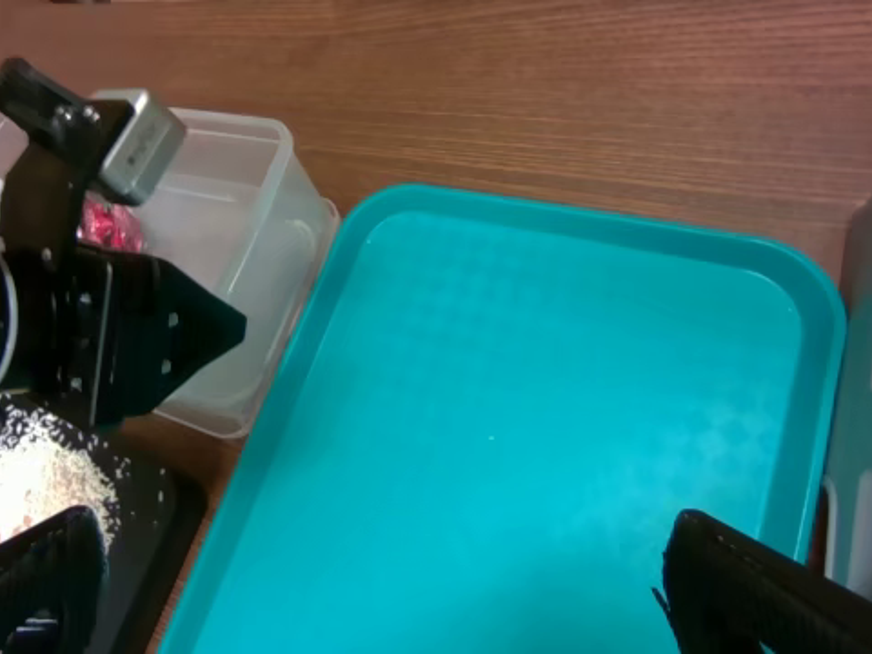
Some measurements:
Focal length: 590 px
Prompt: Left or right of the gripper: the teal tray at (x=569, y=364)?
Response: right

Prompt: How much farther forward along the gripper's axis is the teal tray at (x=569, y=364) than the fingertips?
Response: 23.6 cm

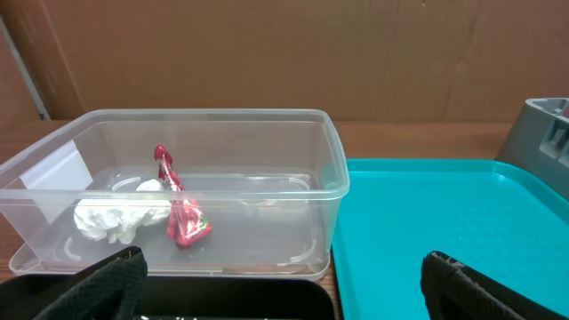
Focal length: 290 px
Prompt: Left or right of the gripper: the tissue at (x=112, y=218)?
Response: left

Prompt: How much farther forward along the gripper's axis is the tissue at (x=112, y=218) than the fingertips?
Response: 15.8 cm

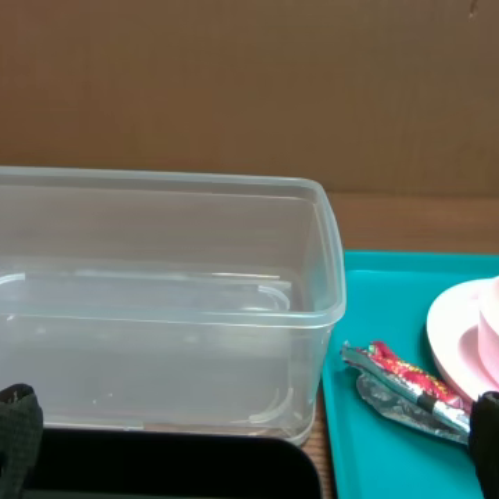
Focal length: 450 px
Prompt: Left or right of the gripper: the tub at (x=90, y=290)?
Response: left

Prompt: How much farther forward along the gripper's axis is the black tray at (x=172, y=465) than the fingertips?
Response: 9.3 cm

